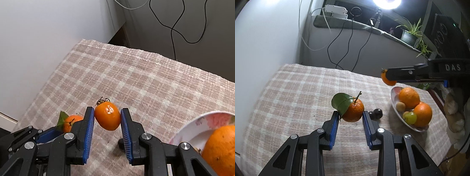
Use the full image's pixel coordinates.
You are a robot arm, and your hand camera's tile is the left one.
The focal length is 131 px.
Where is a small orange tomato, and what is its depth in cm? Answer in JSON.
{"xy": [107, 116], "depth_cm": 12.6}
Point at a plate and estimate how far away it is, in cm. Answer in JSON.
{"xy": [207, 120], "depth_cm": 14.0}
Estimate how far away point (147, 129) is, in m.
0.198
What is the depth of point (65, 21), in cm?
36.6
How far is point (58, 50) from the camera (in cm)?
38.5
